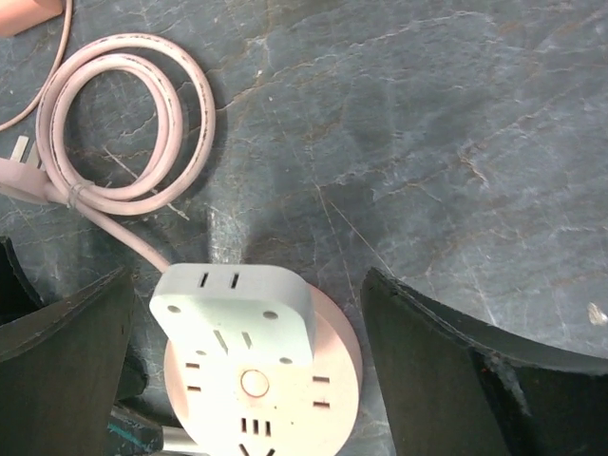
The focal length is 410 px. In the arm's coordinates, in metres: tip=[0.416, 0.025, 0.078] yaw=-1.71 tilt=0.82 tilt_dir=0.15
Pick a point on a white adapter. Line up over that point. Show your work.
White adapter: at (232, 311)
Where the gripper would land: (256, 269)
Gap right in the image ~ -0.009 m
Gap up in the image ~ -0.016 m
Image right, in the arm's axes = (cos(yaw), sin(yaw)) = (cos(-1.71), sin(-1.71)) = (-0.139, -0.990)
Image up, in the arm's axes = (-sin(yaw), cos(yaw)) = (0.990, -0.139)
Move = gap right * image right + gap up * image up = -0.009 * (-0.139, -0.990) + (-0.016) * (0.990, -0.139) = (-0.015, 0.011) m
Goal = tip + move = (0.416, 0.025) + (-0.015, 0.011) = (0.401, 0.036) m
Length of the move = sqrt((-0.015)**2 + 0.011**2) = 0.019 m
Lined up to begin with (within 0.02 m)? 0.019 < 0.02, so yes
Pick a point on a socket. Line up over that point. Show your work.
Socket: at (255, 408)
Where the gripper would land: (256, 269)
Gap right in the image ~ -0.010 m
Gap up in the image ~ -0.078 m
Image right, in the arm's axes = (cos(yaw), sin(yaw)) = (cos(-1.71), sin(-1.71)) = (-0.139, -0.990)
Image up, in the arm's axes = (-sin(yaw), cos(yaw)) = (0.990, -0.139)
Move = gap right * image right + gap up * image up = -0.010 * (-0.139, -0.990) + (-0.078) * (0.990, -0.139) = (-0.076, 0.021) m
Goal = tip + move = (0.416, 0.025) + (-0.076, 0.021) = (0.340, 0.046) m
Length of the move = sqrt((-0.076)**2 + 0.021**2) = 0.079 m
Lined up to begin with (within 0.02 m)? 0.079 >= 0.02, so no
